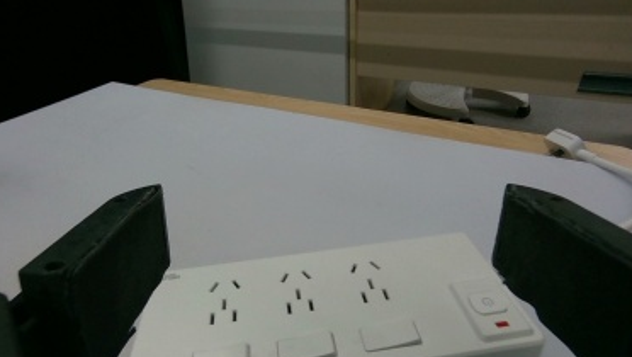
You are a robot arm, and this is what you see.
1. Tell me: the strip at pixel (333, 317) or the plug-like connector at pixel (564, 143), which is nearer the camera?
The strip
2. Is point (170, 141) less than 22 centimetres from the camera?
Nope
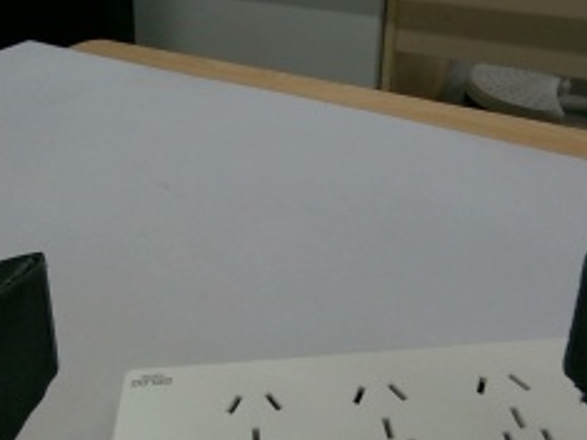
3. Tell me: point (313, 153) or point (458, 361), which is nearer the camera?
Point (458, 361)
4. Is the power strip at pixel (383, 436) less than 10 centimetres from the camera?
Nope
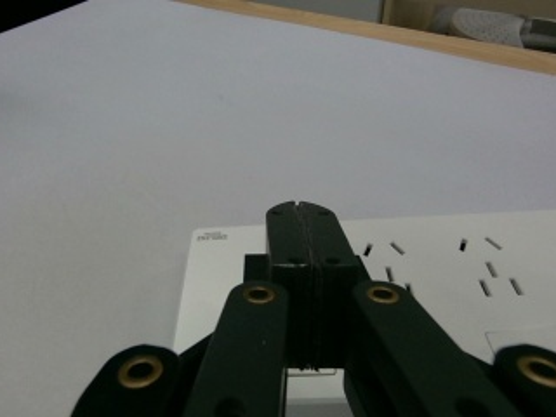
5. Tell me: point (483, 65) or the power strip at pixel (452, 261), which is nearer the camera?
The power strip at pixel (452, 261)
6. Is point (112, 282) less than 40 centimetres from the camera?
Yep
